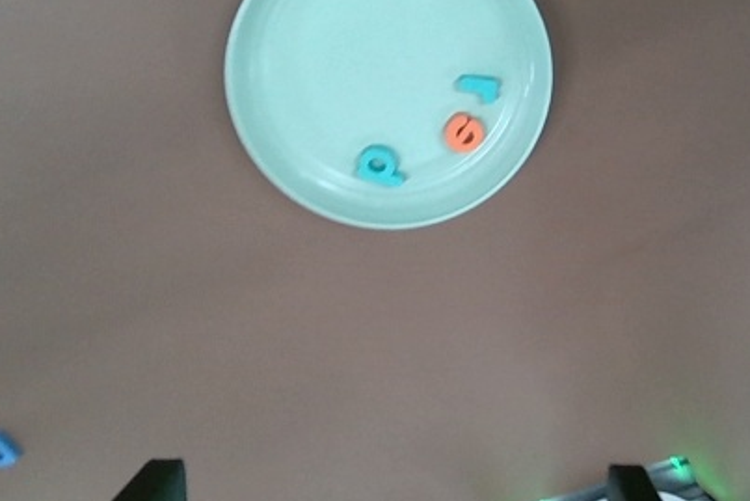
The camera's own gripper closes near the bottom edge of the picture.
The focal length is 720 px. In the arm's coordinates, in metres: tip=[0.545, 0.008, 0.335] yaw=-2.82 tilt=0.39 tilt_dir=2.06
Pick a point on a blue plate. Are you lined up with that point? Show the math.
Blue plate: at (386, 28)
Where the gripper would land: (390, 65)
Offset right in the image ≈ -0.001 m
Offset up in the image ≈ 0.022 m
Image right, in the arm's axes = (cos(yaw), sin(yaw)) = (cos(-2.82), sin(-2.82)) = (-0.949, -0.316)
Image up, in the arm's axes = (-sin(yaw), cos(yaw)) = (0.316, -0.949)
Move = offset right · image right + offset up · image up = -0.001 · (-0.949, -0.316) + 0.022 · (0.316, -0.949) = (0.008, -0.021) m
New position = tip + move = (0.545, 0.008) + (0.008, -0.021) = (0.553, -0.013) m
Distance to move = √(0.008² + (-0.021)²) = 0.022 m
Lined up (within 0.02 m)? 0.022 ≥ 0.02, so no
